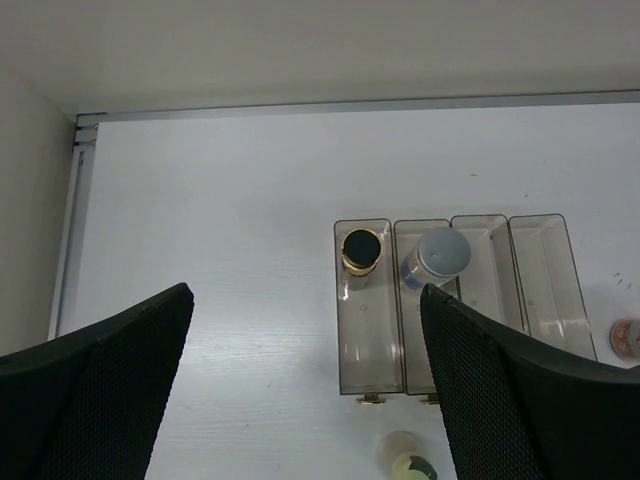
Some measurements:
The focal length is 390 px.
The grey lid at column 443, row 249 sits 43.3 centimeters from the camera.
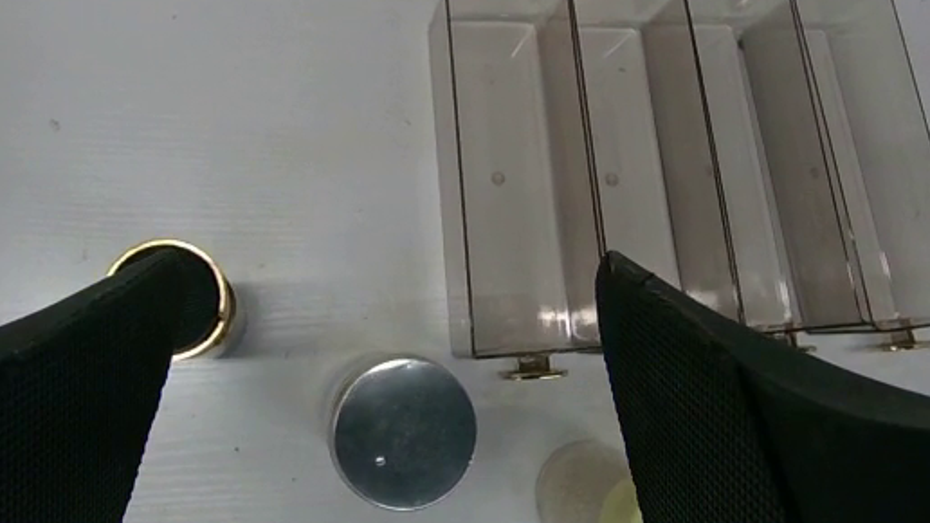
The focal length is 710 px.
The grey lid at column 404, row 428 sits 27.1 centimeters from the camera.
